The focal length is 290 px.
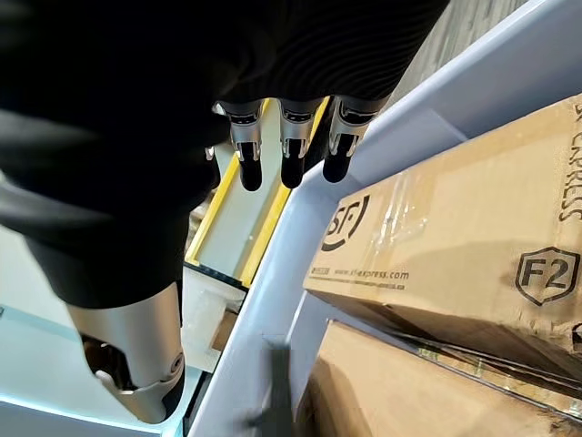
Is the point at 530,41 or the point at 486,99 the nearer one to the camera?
the point at 530,41

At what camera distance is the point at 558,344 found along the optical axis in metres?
0.131

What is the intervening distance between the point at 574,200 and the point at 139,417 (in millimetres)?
214

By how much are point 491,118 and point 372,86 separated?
0.603ft

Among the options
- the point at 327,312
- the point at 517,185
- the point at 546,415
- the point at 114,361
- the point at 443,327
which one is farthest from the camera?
the point at 327,312

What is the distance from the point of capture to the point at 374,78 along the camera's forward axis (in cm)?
8.8

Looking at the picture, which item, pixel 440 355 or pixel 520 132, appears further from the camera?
pixel 440 355

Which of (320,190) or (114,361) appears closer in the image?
(114,361)

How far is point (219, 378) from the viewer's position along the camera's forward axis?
407mm

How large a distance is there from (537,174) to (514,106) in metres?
0.066

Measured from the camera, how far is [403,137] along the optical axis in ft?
0.881

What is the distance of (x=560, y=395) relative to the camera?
0.165 m

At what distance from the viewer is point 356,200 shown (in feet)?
1.137

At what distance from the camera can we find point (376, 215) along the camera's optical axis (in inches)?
11.60

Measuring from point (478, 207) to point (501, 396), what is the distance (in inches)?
4.62

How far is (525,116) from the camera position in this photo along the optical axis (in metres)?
0.201

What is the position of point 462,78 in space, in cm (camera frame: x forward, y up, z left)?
(20.5, 11.0, -13.4)

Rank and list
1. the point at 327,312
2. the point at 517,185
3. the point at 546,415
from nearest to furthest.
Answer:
the point at 546,415, the point at 517,185, the point at 327,312

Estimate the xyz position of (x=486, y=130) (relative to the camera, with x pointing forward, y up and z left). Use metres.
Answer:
(0.223, 0.079, -0.165)

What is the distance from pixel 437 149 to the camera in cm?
25.8

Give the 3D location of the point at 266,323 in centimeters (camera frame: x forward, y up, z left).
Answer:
(42.1, -13.5, 1.3)

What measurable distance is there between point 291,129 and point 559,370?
20.2 cm

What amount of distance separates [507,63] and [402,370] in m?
0.236
